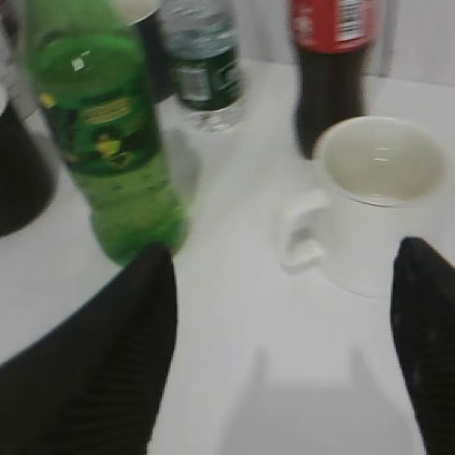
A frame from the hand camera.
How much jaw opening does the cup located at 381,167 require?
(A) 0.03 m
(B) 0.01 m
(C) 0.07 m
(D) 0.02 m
(C) 0.07 m

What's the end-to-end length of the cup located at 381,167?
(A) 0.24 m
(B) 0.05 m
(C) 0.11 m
(C) 0.11 m

